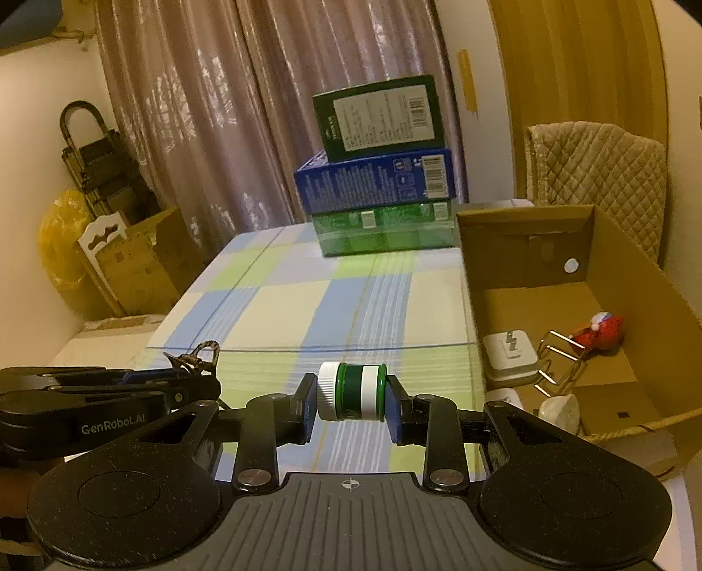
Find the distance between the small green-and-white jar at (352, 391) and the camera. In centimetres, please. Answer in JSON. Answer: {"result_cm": 12.8}
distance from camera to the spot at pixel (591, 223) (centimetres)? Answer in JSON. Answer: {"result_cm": 36.0}
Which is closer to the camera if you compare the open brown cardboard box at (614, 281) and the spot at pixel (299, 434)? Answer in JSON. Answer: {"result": "spot at pixel (299, 434)"}
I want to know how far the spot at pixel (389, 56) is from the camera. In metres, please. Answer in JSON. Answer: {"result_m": 1.133}
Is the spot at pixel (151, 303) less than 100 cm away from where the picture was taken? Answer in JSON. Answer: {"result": false}
